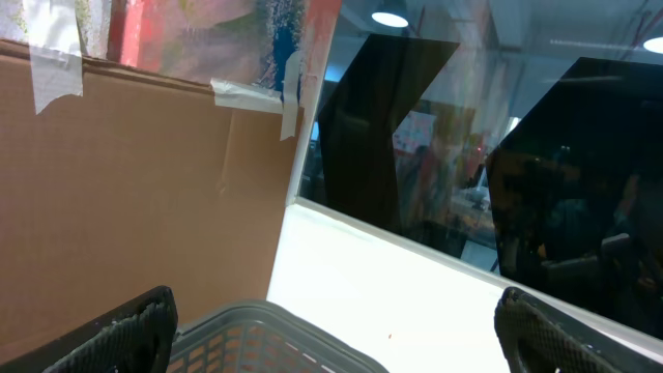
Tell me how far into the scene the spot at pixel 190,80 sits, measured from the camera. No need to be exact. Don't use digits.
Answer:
fifty-four centimetres
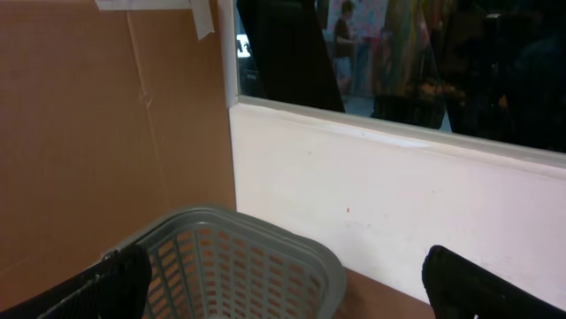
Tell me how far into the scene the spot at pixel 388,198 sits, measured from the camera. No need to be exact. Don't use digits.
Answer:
sixty-one centimetres
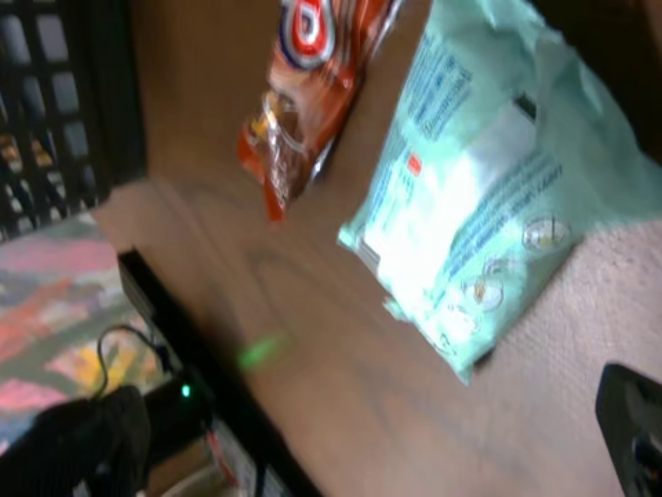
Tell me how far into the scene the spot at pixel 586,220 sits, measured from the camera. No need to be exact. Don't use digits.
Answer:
ten centimetres
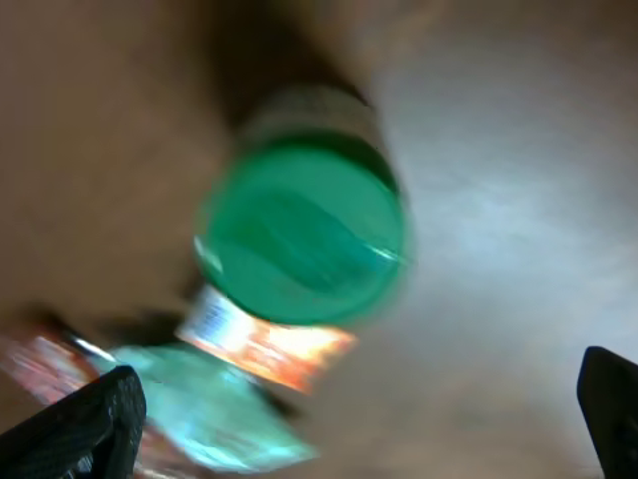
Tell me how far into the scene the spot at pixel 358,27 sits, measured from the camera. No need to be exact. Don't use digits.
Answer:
eighteen centimetres
